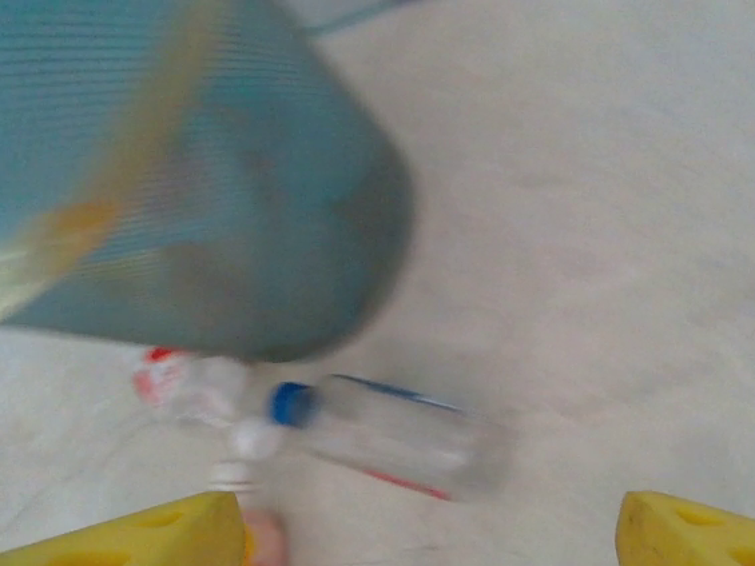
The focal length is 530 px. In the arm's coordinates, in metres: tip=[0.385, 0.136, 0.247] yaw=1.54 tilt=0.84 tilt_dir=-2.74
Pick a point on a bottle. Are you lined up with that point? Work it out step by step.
Bottle: pixel (408, 439)
Spot straight below the gripper: (603, 490)
Gap right in the picture ≈ -0.107 m
Gap up in the picture ≈ 0.030 m
Picture right, in the arm's axes = (cos(yaw), sin(yaw)) = (cos(1.54), sin(1.54)) = (0.031, 1.000)
Picture up, in the arm's axes = (-sin(yaw), cos(yaw)) = (-1.000, 0.031)
Move = gap right × picture right + gap up × picture up = -0.107 × (0.031, 1.000) + 0.030 × (-1.000, 0.031) = (-0.033, -0.106) m
New position = tip + move = (0.385, 0.136) + (-0.033, -0.106) = (0.352, 0.030) m
Distance to move = √((-0.033)² + (-0.106)²) = 0.111 m
Lined up (within 0.02 m)? 0.111 ≥ 0.02, so no
